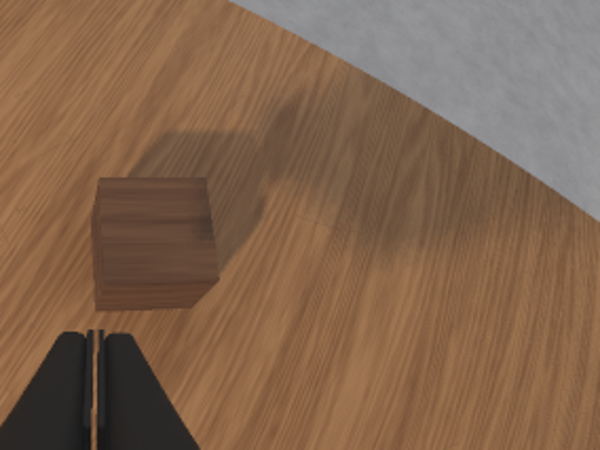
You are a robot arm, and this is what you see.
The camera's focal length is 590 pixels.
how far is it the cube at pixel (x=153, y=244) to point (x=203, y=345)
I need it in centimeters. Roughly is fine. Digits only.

5

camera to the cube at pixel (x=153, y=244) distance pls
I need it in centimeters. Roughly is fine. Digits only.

19

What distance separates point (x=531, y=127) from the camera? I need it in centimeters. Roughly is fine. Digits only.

160

